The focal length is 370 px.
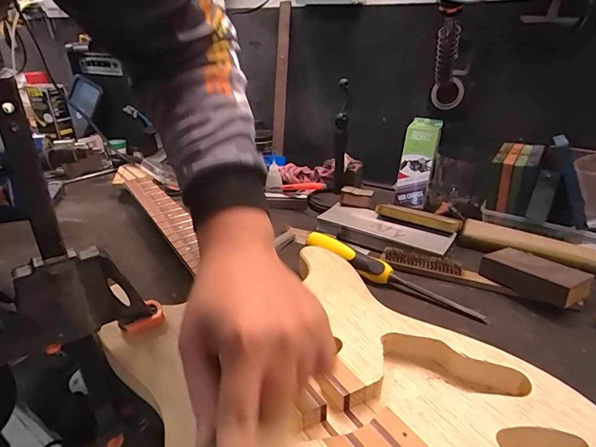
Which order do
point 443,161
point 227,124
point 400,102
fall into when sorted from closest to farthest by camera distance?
point 227,124 < point 443,161 < point 400,102

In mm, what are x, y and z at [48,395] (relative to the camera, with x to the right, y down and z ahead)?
(-495, 342, 741)

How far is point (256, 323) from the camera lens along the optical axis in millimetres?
232

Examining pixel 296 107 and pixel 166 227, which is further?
pixel 296 107

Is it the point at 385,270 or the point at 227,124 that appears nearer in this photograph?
the point at 227,124

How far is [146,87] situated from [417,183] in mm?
466

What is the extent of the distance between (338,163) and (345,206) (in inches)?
3.71

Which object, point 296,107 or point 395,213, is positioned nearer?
point 395,213

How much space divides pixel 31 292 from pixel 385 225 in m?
0.45

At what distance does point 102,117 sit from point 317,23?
0.61 metres

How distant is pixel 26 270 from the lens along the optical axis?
0.962ft

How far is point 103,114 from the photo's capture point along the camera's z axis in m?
0.97

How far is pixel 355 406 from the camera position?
0.31m

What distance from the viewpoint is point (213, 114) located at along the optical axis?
0.34 meters

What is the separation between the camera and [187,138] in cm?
33.7

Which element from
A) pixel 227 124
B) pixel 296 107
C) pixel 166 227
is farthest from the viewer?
pixel 296 107

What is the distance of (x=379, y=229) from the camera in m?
0.57

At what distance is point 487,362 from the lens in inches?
12.67

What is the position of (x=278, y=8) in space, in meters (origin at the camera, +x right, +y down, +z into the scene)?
(-0.039, -0.430, 0.745)

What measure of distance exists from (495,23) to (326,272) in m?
0.48

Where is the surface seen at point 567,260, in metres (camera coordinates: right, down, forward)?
(0.356, 0.049, 0.493)

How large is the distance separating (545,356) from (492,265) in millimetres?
119

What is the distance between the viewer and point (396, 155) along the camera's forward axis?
2.541 ft
